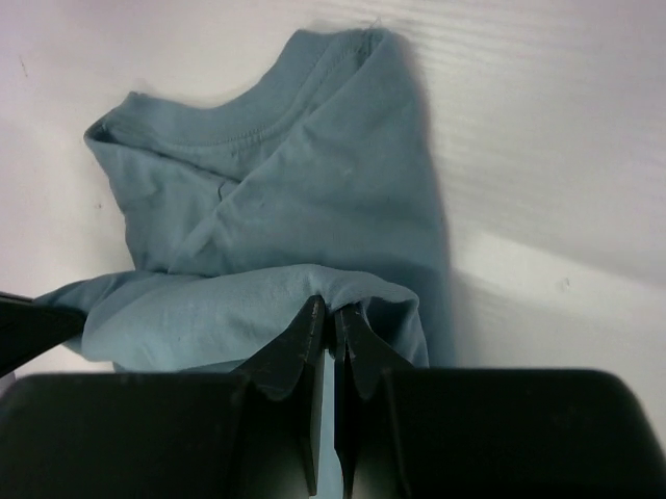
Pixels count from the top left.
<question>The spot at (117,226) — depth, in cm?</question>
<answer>32.9</answer>
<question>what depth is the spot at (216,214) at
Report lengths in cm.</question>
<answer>24.1</answer>
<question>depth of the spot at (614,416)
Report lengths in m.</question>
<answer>0.031</answer>
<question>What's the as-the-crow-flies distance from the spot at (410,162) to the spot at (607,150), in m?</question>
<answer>0.072</answer>
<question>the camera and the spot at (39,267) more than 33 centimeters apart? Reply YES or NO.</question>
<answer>YES.</answer>
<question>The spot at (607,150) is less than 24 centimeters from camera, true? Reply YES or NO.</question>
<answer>YES.</answer>
